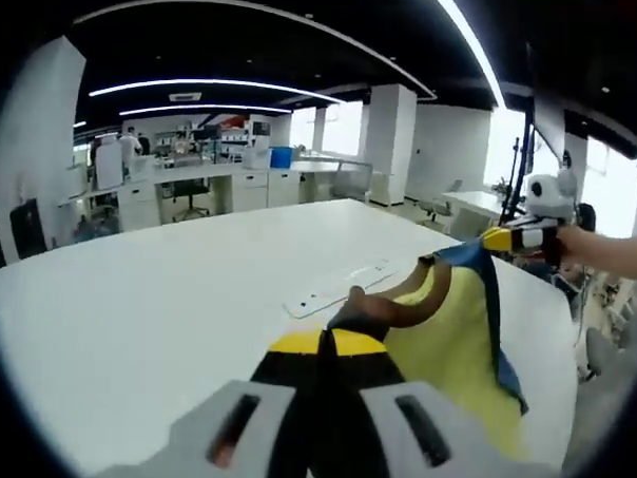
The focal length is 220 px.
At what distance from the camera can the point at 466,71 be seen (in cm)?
221.8

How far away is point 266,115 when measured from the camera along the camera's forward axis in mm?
5777

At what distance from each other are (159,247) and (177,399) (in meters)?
0.501

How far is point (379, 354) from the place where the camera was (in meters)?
0.086

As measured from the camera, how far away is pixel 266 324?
1.148 ft

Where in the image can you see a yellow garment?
(454,342)

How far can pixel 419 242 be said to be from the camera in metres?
0.728

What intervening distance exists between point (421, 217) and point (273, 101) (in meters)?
5.122

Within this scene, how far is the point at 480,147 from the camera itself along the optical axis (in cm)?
343.3

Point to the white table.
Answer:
(134, 304)

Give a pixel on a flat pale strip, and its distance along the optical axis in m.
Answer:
(341, 287), 0.466 m

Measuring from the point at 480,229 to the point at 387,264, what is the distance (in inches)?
84.03

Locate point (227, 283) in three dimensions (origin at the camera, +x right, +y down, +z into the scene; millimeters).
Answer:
(-197, 95, 444)

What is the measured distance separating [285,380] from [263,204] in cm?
234.5

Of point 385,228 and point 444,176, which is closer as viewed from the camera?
point 385,228

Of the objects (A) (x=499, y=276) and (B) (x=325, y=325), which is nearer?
(B) (x=325, y=325)

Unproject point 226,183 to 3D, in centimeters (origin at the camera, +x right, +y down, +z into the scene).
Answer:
(-97.3, -58.4, 214.6)

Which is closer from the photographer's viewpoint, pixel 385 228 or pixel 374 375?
pixel 374 375

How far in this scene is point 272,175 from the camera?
225.8 cm

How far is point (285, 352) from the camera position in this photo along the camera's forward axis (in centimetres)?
9.0
